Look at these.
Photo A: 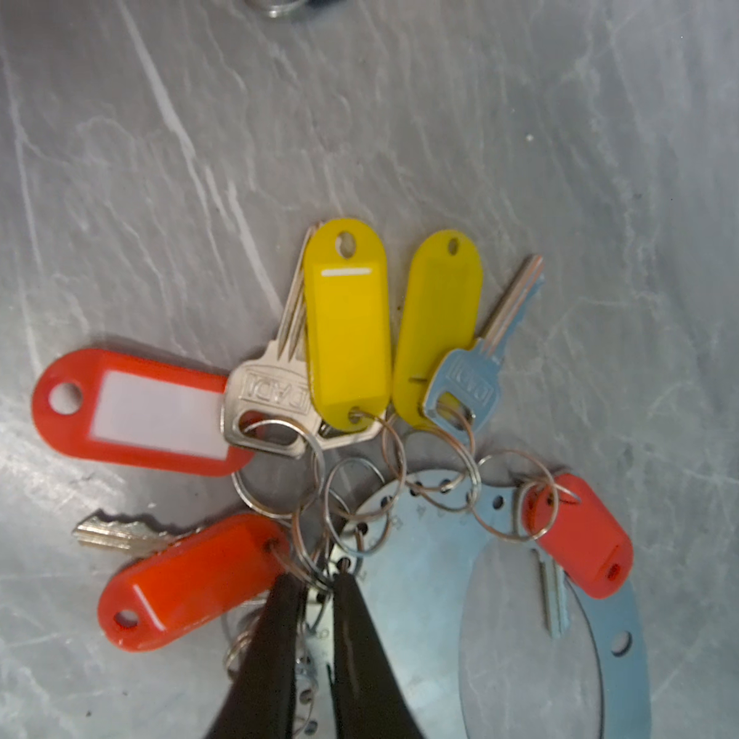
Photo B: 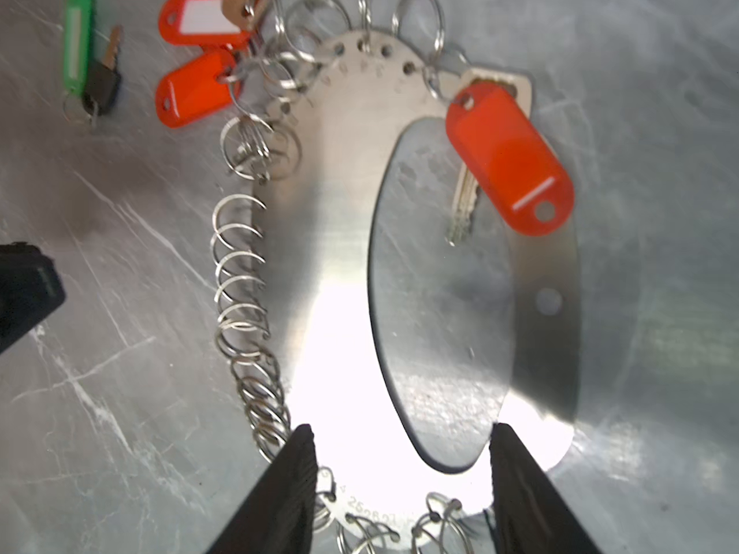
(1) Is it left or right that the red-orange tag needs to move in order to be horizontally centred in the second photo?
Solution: Left.
